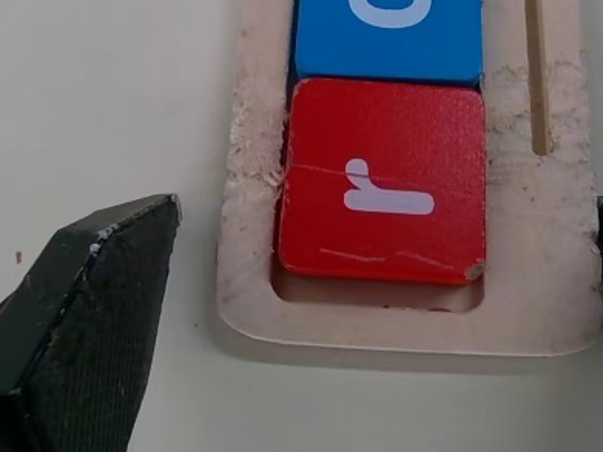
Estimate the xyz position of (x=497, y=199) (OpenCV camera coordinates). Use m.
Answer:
(0.032, -0.004, 0.098)

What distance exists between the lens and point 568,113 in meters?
0.100

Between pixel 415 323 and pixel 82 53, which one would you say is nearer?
pixel 415 323

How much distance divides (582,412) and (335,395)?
1.52 inches

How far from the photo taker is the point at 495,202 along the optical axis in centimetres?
9.8

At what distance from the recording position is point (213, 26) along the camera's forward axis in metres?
0.115

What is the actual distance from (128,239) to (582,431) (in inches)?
2.90

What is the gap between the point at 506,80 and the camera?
0.103 metres

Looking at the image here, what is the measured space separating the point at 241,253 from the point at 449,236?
0.108 feet

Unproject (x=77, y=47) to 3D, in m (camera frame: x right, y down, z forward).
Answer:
(-0.043, -0.035, 0.117)

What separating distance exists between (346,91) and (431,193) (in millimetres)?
22

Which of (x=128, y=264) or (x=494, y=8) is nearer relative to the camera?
(x=128, y=264)

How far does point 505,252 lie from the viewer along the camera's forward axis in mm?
96

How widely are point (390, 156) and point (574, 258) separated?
0.110 ft

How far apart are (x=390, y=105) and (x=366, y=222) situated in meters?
0.020

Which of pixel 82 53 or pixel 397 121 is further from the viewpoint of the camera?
pixel 82 53

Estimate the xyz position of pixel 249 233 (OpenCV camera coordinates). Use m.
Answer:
(-0.008, 0.001, 0.100)

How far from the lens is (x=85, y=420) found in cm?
7.0

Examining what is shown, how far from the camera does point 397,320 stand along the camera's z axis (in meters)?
0.096

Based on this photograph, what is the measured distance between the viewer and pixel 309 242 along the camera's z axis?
9.3cm

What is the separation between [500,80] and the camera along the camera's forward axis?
10.3 cm
